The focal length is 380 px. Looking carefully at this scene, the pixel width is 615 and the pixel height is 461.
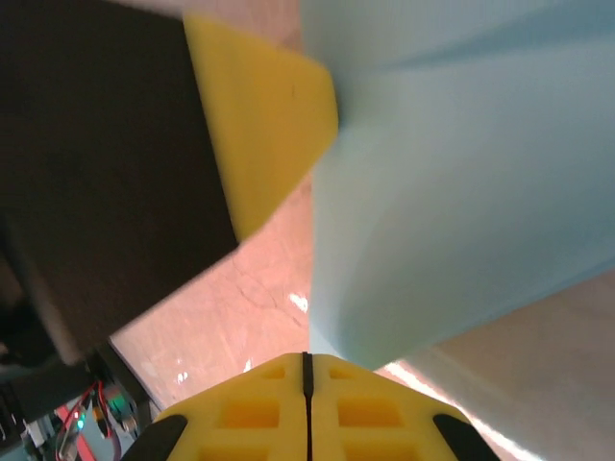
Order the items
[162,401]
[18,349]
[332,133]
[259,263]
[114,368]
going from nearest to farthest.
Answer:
[18,349] < [332,133] < [259,263] < [162,401] < [114,368]

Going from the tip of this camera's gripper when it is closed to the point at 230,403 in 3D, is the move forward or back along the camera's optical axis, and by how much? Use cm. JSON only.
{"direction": "back", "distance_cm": 2.5}

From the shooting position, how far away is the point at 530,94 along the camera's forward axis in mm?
61

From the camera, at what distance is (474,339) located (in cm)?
8.2

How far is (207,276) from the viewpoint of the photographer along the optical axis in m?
0.16

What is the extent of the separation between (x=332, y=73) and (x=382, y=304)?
0.06 meters

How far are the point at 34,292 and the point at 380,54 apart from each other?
0.07 metres

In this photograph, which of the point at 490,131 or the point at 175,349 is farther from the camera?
the point at 175,349

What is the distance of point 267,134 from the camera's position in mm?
63

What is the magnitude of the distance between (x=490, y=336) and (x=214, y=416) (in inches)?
2.25

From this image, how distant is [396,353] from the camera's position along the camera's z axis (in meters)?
0.10

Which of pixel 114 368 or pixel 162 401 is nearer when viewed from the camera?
pixel 162 401

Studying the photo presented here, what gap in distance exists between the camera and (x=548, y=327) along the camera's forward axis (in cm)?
7.0

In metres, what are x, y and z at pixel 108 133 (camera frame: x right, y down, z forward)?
(-0.026, -0.013, 0.051)

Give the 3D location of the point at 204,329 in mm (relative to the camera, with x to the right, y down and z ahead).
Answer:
(-46, 46, 177)

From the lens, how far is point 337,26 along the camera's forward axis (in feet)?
0.27

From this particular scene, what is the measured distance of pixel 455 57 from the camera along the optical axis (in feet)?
0.22

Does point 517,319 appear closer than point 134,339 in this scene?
Yes

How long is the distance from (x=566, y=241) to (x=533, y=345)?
2.3 cm

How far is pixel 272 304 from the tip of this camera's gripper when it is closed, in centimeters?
4.1

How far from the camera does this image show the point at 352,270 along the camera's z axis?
0.329 ft

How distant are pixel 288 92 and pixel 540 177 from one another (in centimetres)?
4.6

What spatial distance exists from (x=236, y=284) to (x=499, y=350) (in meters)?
0.09

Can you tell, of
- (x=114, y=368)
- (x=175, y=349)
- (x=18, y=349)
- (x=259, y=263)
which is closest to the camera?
(x=18, y=349)

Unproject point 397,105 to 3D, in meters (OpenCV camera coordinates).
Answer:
(0.019, -0.026, 0.077)

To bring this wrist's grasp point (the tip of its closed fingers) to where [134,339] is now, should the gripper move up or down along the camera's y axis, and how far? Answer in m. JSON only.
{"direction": "down", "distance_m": 0.040}

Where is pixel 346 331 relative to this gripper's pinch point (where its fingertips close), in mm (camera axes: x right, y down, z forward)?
(11, -6, 16)
